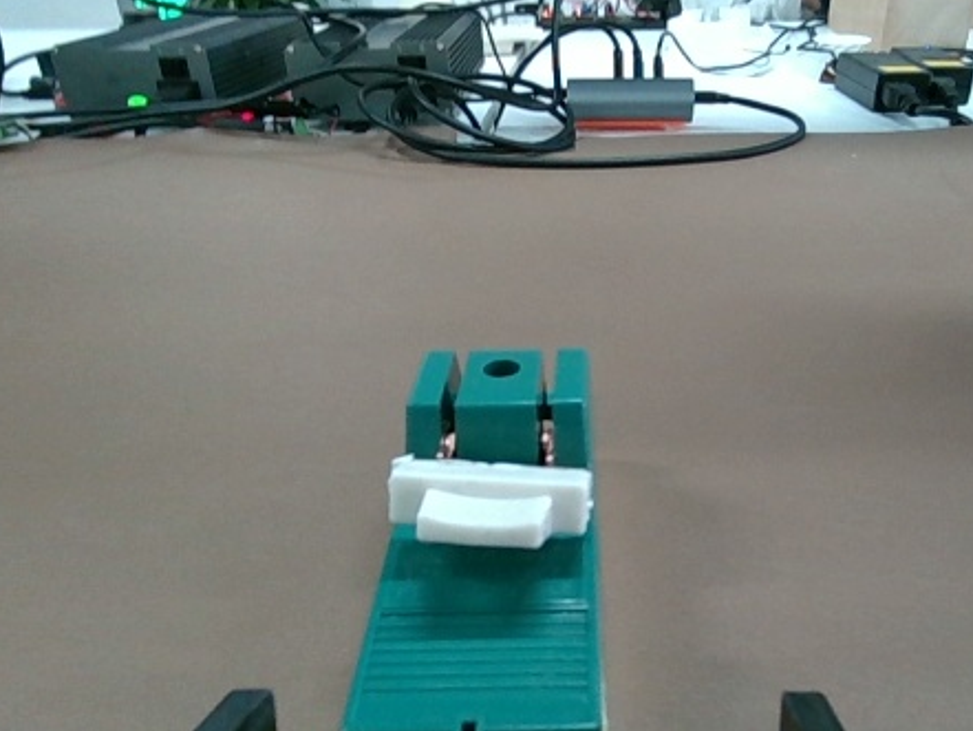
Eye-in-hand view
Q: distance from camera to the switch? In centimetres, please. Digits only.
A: 16.2
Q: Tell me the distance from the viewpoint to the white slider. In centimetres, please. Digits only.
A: 15.9
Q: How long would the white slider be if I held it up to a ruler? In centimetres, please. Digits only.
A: 3.9
